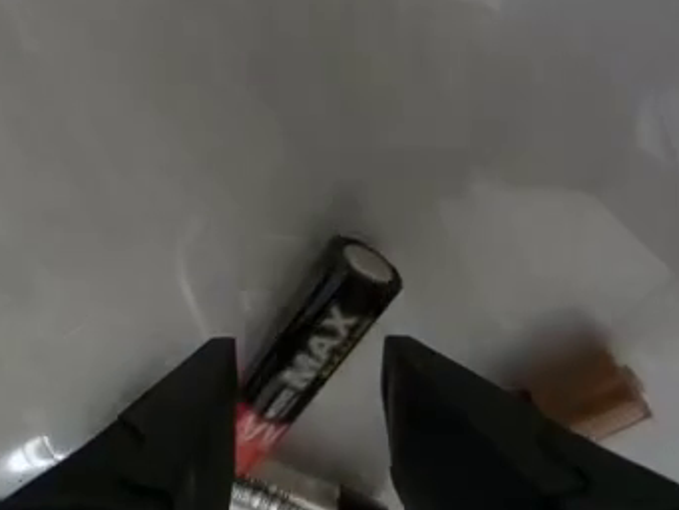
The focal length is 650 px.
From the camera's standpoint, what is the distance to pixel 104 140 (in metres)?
0.102

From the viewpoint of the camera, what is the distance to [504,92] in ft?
0.341

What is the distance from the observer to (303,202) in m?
0.111

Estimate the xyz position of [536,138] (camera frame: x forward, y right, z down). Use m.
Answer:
(0.108, 0.031, -0.019)

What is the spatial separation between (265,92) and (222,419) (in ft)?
0.165

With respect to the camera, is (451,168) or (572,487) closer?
(572,487)

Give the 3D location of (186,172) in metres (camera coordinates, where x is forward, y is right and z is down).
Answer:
(0.106, -0.026, -0.014)

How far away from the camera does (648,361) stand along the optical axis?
13.5cm

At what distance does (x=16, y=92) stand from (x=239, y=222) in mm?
42

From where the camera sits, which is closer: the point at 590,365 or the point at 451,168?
the point at 451,168

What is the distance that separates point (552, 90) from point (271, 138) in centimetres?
4.4

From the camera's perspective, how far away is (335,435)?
0.141 meters

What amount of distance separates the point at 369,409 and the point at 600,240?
0.055 m

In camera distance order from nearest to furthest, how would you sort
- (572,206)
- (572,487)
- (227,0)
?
(572,487) → (227,0) → (572,206)

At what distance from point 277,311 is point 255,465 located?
3.7 cm

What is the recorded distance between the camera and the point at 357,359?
130 millimetres

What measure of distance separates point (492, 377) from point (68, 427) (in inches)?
3.58

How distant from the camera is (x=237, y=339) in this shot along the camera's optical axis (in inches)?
4.95

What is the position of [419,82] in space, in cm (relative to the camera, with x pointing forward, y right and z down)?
(10.2, 1.2, -2.7)

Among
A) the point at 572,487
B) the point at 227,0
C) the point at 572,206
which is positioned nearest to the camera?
the point at 572,487

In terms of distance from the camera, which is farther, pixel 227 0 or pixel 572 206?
pixel 572 206

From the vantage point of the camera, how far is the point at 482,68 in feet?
0.334

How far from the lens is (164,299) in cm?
12.0
